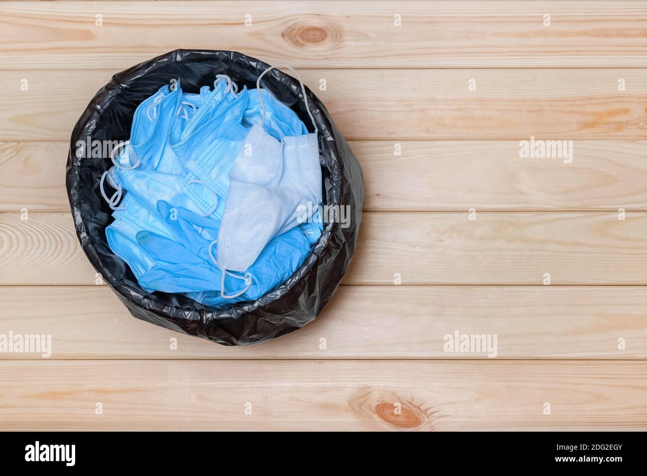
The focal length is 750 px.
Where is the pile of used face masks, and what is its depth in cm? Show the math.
Position in the image: (215, 193)
Opposite edges: (166, 290), (288, 66)
Size in the image = sqrt((288 - 166)^2 + (290 - 66)^2) = 255 px
Real size ≈ 27.9 cm
Depth = focal length * real size / size in the image = 750 * 27.9 / 255 = 82.1 cm
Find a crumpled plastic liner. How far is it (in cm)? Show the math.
Position in the image: (180, 306)
Opposite edges: (105, 86), (319, 311)
Size in the image = sqrt((319 - 105)^2 + (311 - 86)^2) = 311 px
Real size ≈ 32.4 cm
Depth = focal length * real size / size in the image = 750 * 32.4 / 311 = 78.1 cm
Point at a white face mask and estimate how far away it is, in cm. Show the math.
Position in the image: (268, 191)
Opposite edges: (229, 269), (304, 90)
Size in the image = sqrt((304 - 229)^2 + (269 - 90)^2) = 194 px
Real size ≈ 20.6 cm
Depth = focal length * real size / size in the image = 750 * 20.6 / 194 = 79.6 cm
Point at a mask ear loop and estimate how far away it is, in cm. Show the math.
Position in the image: (301, 89)
Opposite edges: (260, 74), (318, 128)
Size in the image = sqrt((318 - 260)^2 + (128 - 74)^2) = 79 px
Real size ≈ 8.3 cm
Depth = focal length * real size / size in the image = 750 * 8.3 / 79 = 78.8 cm
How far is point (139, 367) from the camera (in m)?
0.887
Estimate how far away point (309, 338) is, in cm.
88.2
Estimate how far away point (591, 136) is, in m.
0.900
